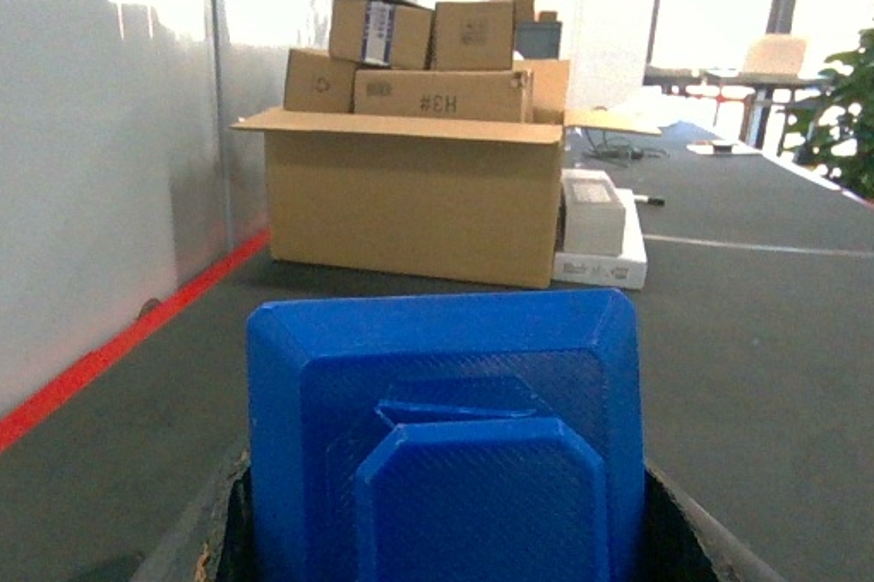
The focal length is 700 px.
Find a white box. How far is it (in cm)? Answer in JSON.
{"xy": [593, 209], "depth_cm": 108.5}
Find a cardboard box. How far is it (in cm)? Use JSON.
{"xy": [377, 29], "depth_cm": 107.8}
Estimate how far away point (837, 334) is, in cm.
94.9
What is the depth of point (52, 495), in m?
0.602
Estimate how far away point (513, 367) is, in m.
0.074
